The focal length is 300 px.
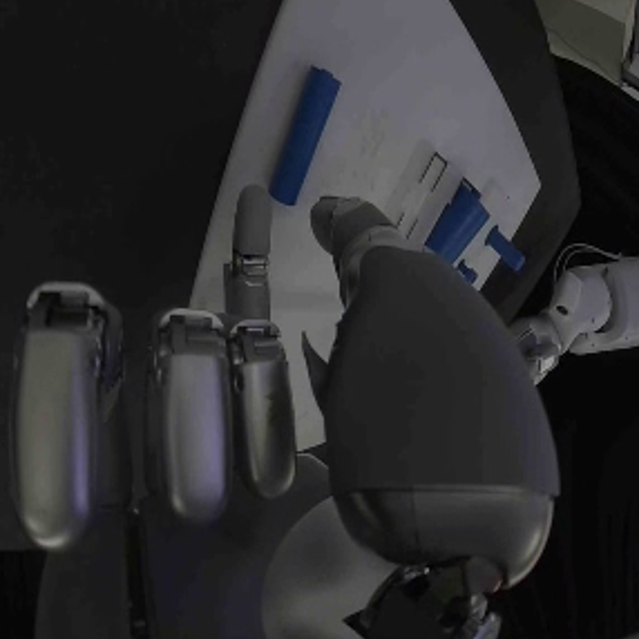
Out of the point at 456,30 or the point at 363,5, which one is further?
the point at 456,30

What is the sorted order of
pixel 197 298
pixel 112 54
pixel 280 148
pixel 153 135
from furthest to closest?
pixel 197 298
pixel 280 148
pixel 153 135
pixel 112 54

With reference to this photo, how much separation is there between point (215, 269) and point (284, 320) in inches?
2.07

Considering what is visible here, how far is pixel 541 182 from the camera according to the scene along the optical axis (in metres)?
0.328

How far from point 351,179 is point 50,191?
0.158 metres

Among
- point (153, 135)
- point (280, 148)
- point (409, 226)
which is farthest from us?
point (409, 226)

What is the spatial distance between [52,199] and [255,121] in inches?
3.78

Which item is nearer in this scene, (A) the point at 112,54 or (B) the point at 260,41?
(A) the point at 112,54

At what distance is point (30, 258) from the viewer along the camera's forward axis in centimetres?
9.6

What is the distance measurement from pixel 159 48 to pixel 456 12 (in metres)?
0.171

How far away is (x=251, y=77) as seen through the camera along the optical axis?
109 mm

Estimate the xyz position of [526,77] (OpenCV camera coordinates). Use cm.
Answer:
(19.1, -16.7, 20.1)

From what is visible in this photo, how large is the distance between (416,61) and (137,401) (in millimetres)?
253

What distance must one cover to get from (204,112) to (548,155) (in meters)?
0.406

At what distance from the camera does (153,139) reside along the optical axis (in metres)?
0.103

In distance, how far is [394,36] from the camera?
129 mm

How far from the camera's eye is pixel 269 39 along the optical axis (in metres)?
0.103

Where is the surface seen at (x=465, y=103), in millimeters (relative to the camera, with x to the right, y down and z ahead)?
(109, -122, 182)

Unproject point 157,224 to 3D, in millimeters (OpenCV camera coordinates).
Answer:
(-76, -35, 125)

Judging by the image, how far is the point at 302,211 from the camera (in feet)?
0.547

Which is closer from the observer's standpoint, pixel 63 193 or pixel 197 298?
pixel 63 193

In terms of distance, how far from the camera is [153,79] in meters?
0.090

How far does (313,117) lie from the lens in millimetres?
118
